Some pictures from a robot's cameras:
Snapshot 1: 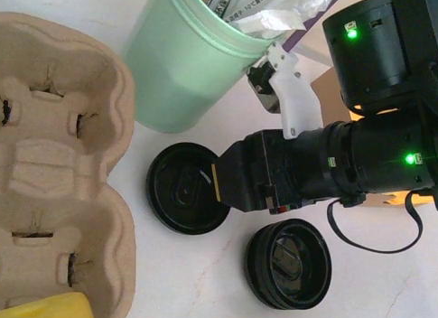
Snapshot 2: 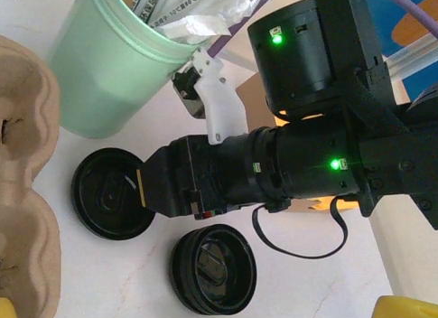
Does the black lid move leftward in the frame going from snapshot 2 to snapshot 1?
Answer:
no
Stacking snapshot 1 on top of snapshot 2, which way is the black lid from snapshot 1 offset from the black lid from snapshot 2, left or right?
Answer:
right
